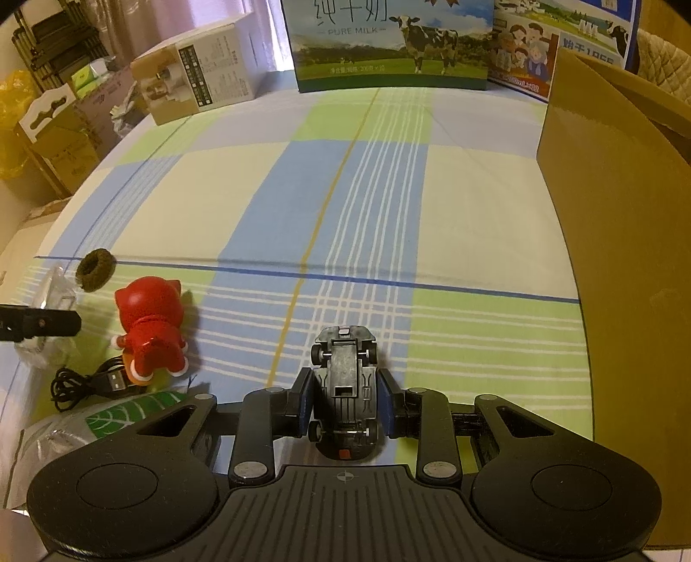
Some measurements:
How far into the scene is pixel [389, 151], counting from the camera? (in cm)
28.7 cm
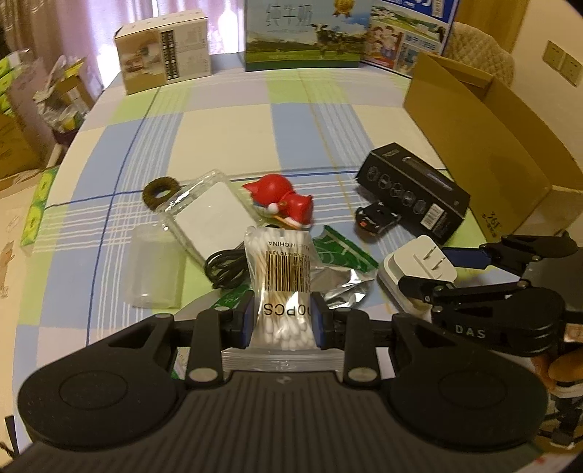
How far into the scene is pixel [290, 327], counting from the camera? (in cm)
13.9 cm
